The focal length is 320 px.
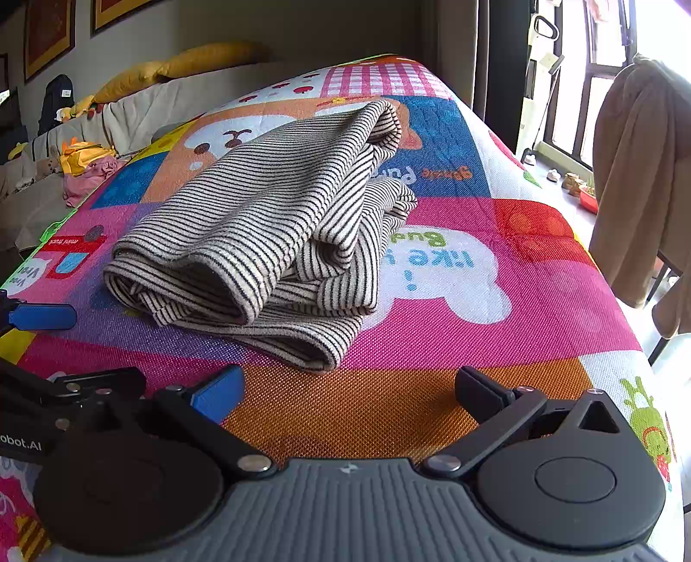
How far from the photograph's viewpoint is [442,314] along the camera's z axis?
0.195 m

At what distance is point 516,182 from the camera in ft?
0.993

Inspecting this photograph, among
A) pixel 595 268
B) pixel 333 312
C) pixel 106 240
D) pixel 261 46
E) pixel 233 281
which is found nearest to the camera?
pixel 233 281

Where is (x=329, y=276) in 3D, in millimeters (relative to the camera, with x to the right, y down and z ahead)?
(-10, -8, 164)

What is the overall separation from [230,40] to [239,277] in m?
1.470

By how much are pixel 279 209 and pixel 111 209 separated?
0.988 ft

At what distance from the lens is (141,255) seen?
0.154 metres

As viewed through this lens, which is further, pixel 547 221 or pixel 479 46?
pixel 479 46

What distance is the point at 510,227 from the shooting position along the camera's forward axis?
28.1cm

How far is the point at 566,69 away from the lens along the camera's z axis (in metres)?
2.017

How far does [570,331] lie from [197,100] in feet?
4.398

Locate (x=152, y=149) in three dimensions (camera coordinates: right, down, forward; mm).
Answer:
(-287, -208, 374)

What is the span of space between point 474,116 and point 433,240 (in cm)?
24.8

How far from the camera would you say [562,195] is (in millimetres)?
2037

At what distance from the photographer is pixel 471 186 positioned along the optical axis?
0.302m

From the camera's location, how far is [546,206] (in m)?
0.292

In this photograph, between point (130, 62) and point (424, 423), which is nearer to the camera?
point (424, 423)

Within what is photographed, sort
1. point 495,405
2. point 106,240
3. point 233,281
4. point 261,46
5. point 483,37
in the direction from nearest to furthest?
1. point 495,405
2. point 233,281
3. point 106,240
4. point 483,37
5. point 261,46

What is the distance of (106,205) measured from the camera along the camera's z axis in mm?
311

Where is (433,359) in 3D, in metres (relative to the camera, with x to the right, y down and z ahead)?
(0.046, 0.036, 0.167)

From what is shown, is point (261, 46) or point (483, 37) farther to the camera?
point (261, 46)

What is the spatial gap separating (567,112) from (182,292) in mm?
3527

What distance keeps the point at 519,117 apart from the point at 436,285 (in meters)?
1.072
